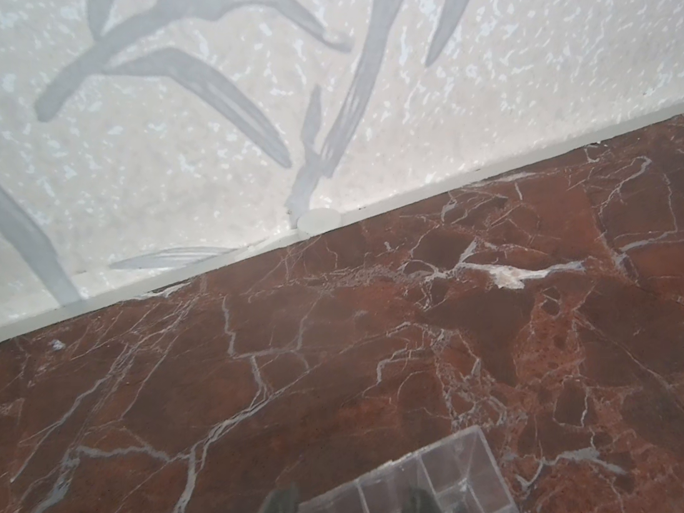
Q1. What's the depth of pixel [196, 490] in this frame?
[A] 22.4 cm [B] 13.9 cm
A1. A

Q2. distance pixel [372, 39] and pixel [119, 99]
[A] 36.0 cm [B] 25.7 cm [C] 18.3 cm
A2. C

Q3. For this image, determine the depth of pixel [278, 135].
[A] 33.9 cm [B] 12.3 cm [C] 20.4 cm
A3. A

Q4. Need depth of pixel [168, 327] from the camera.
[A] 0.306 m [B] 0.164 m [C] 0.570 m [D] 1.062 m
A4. A

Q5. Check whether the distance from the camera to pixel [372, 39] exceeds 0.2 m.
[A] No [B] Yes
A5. B

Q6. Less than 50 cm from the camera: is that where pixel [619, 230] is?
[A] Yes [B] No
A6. A

